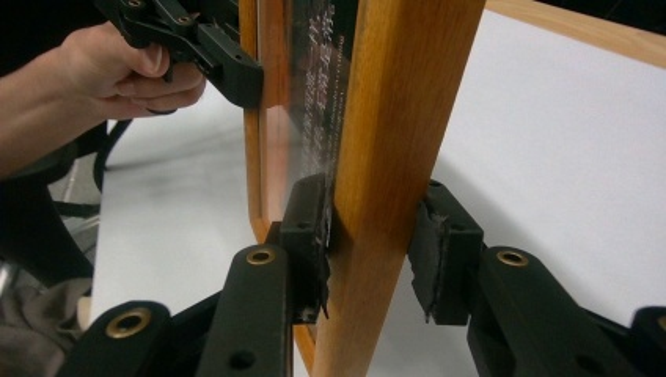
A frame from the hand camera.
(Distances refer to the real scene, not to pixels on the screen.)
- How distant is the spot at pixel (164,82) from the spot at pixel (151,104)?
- ~2.6 centimeters
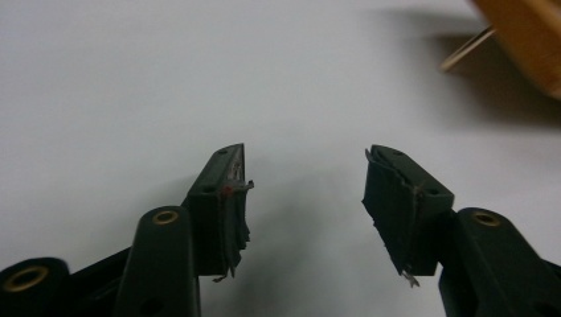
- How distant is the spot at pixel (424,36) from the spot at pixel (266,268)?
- ~21.4 centimeters
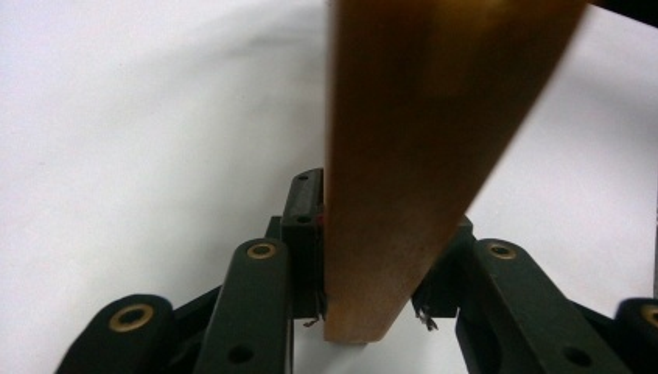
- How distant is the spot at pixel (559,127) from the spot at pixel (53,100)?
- ~28.0 centimeters
